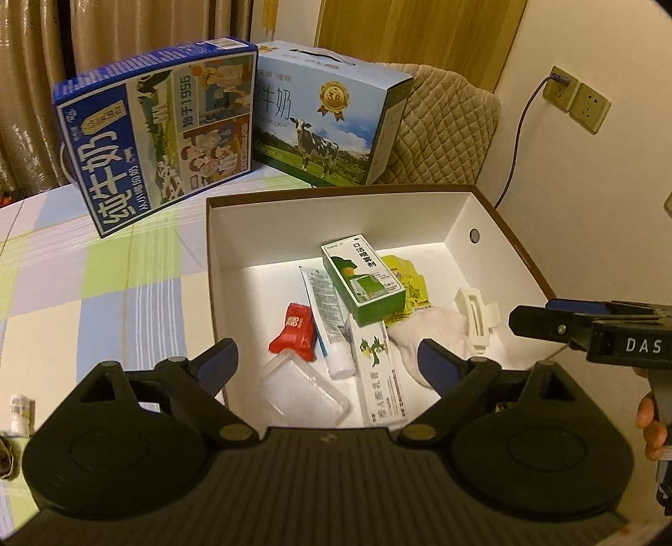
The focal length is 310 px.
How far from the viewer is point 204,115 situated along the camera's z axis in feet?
1.23

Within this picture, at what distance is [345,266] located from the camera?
1.171ft

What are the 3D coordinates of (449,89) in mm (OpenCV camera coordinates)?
(265, -389, 572)

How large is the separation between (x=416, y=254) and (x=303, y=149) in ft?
0.79

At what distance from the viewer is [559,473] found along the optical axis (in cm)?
3.8

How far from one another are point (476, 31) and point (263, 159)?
565mm

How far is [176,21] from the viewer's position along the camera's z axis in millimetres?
869

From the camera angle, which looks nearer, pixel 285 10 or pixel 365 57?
pixel 365 57

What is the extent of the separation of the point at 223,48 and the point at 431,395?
1.645 ft

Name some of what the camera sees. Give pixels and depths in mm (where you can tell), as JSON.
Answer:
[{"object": "yellow packet", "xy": [409, 281]}, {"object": "open box", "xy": [336, 219], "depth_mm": 365}, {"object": "cow", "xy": [316, 145], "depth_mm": 461}, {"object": "white tube", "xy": [330, 318], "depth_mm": 340}, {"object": "white plastic clip", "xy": [476, 315], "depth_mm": 369}, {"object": "green dragon", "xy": [380, 373], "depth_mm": 301}]

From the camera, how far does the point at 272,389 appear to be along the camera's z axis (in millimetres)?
300

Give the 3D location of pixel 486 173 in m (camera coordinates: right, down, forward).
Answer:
(0.443, -0.262, 0.777)

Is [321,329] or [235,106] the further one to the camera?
[235,106]

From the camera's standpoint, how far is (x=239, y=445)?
5.7cm

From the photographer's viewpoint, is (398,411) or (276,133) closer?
(398,411)

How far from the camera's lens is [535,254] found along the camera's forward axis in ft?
2.23

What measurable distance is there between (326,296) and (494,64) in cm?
72.1

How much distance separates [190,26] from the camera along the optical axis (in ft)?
2.89
